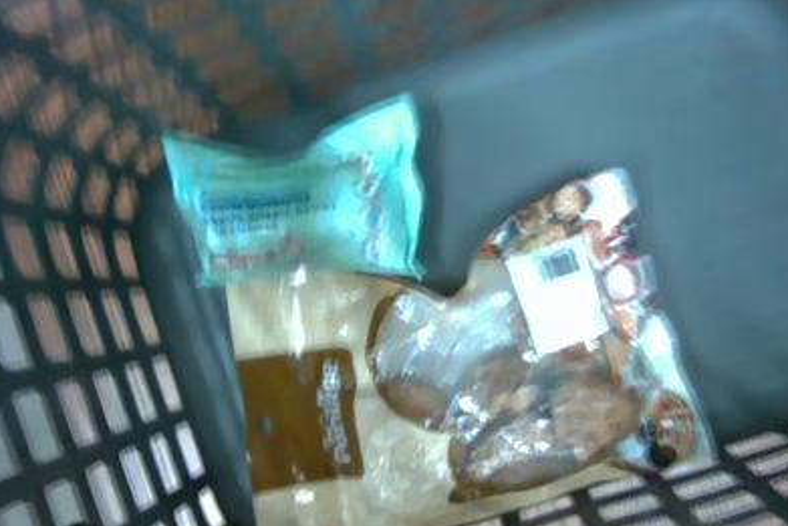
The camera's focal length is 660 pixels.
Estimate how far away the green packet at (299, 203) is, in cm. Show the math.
Actual size ≈ 11.4 cm
Edges: (189, 222), (419, 184)
Size in the image = √((419 - 189)² + (222 - 184)²) = 233 px
Distance from the camera = focal length · actual size / size in the image = 660 · 11.4 / 233 = 32.3 cm
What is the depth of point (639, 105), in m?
0.342
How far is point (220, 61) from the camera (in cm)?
26.5
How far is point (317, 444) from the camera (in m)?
0.337
